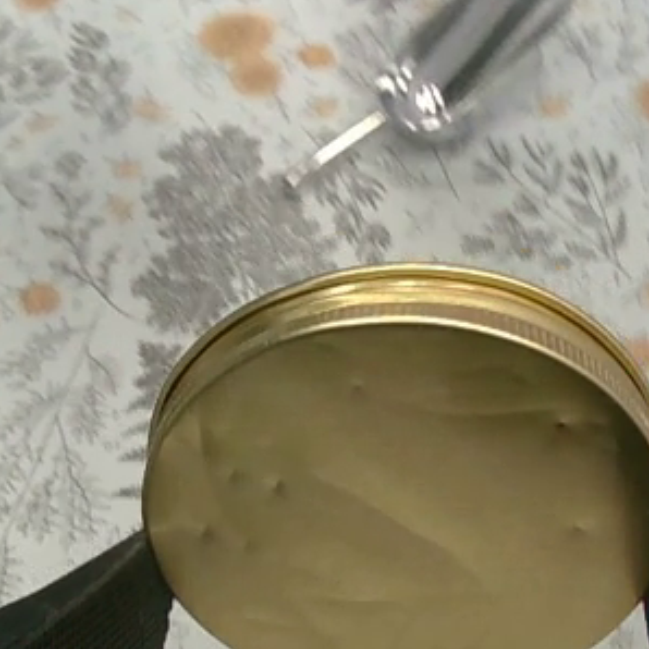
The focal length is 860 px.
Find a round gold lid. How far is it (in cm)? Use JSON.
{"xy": [406, 484], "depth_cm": 12.6}
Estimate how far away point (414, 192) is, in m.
0.461
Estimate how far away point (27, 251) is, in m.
0.453
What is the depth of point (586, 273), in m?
0.433
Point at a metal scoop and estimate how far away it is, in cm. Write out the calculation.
Pixel: (464, 53)
Endpoints: (396, 54), (465, 115)
Size in pixels = √((465 − 396)² + (115 − 54)²) = 92 px
Actual size ≈ 5.1 cm
Depth = focal length × actual size / size in pixels = 860 × 5.1 / 92 = 47.7 cm
